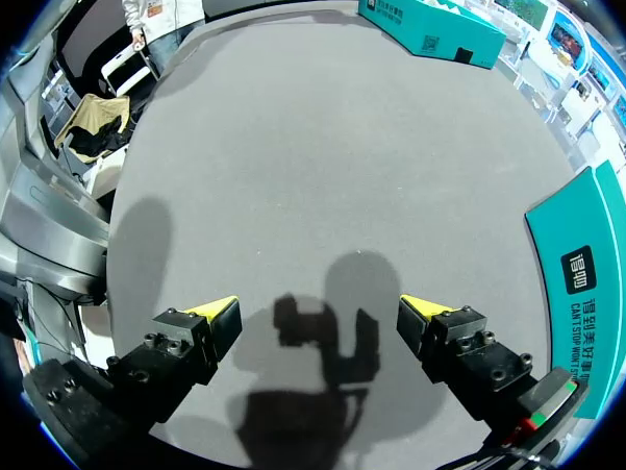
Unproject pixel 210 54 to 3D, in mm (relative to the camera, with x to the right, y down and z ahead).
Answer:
(-267, -451, 375)

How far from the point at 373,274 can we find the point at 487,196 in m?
0.193

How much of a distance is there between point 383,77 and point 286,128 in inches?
8.17

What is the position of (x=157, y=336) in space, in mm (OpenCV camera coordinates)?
(-59, 39, 62)

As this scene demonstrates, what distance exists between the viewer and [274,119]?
273 millimetres

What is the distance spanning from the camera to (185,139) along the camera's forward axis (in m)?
0.276

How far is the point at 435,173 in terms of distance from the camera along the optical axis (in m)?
0.234

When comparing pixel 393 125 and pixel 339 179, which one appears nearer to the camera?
pixel 339 179

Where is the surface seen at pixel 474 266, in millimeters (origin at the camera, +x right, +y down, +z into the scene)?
(179, 38, 197)

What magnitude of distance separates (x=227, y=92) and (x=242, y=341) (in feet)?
1.237

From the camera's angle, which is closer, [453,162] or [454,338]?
[454,338]

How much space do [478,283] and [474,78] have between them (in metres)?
0.468

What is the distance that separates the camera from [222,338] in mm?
86

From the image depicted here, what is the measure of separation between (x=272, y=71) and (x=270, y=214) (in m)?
0.288

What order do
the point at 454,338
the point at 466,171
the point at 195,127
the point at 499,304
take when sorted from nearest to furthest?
1. the point at 454,338
2. the point at 499,304
3. the point at 466,171
4. the point at 195,127

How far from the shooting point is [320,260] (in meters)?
0.212

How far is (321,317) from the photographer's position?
0.640ft

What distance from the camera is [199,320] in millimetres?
72

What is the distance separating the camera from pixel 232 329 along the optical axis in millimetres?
100

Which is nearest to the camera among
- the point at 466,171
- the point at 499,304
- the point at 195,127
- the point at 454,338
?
the point at 454,338

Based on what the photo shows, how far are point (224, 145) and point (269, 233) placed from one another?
14.7cm

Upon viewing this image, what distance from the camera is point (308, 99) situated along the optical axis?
0.927ft
